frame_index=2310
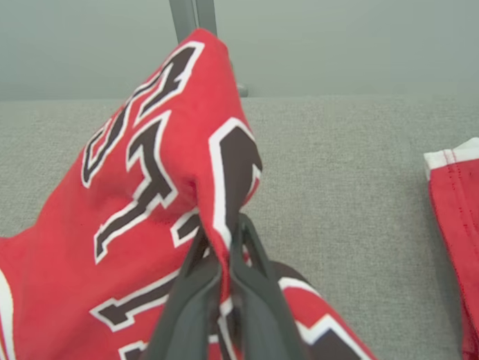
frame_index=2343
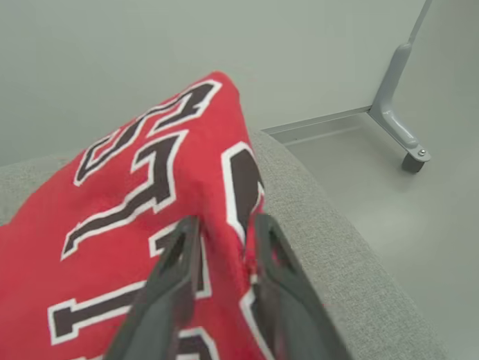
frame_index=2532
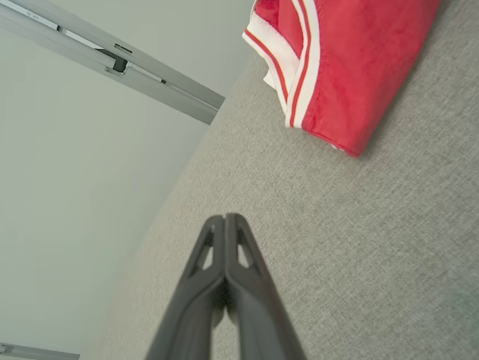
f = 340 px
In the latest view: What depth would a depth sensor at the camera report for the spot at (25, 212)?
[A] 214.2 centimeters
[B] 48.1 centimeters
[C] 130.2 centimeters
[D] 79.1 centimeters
D
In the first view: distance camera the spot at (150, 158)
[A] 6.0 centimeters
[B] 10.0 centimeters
B
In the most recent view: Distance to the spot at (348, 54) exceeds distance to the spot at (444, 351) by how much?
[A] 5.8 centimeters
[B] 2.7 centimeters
A
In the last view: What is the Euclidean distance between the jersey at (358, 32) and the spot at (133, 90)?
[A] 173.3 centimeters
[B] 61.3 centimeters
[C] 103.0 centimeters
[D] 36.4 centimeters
B
